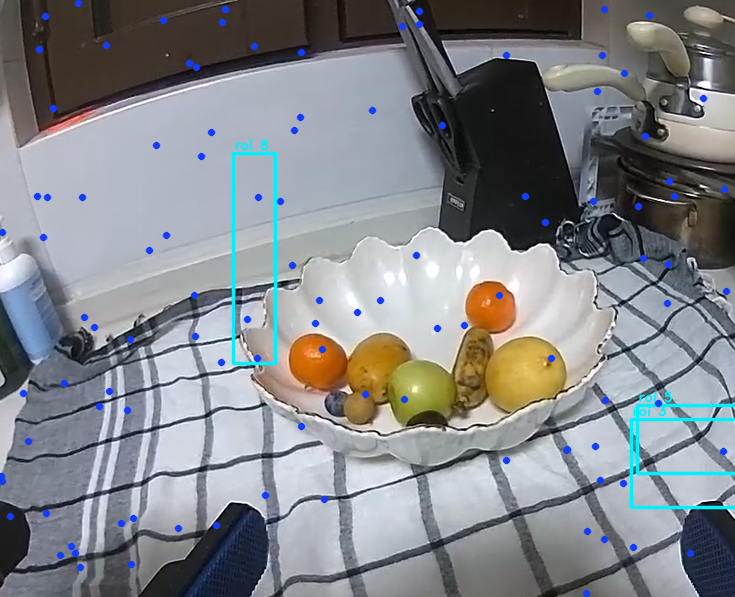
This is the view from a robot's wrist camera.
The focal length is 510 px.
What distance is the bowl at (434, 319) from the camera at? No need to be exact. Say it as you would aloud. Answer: Four hundred eighty-four millimetres.
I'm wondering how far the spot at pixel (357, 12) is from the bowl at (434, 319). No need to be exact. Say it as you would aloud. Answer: Four hundred twelve millimetres.
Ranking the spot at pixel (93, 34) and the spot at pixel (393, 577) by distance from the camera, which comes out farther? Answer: The spot at pixel (93, 34).
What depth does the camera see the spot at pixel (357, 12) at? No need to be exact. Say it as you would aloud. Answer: Five hundred eighty-eight millimetres.
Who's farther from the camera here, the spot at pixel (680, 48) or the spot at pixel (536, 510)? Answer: The spot at pixel (680, 48).
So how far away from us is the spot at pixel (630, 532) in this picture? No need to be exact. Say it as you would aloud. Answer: Two hundred fifty-seven millimetres.
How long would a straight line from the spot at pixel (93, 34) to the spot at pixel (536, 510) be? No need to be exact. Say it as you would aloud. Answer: Six hundred eighty-two millimetres.
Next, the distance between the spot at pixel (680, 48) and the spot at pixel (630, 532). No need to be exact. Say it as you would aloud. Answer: Four hundred fifty-four millimetres.
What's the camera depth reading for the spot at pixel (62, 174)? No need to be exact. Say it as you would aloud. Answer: Five hundred twenty-two millimetres.
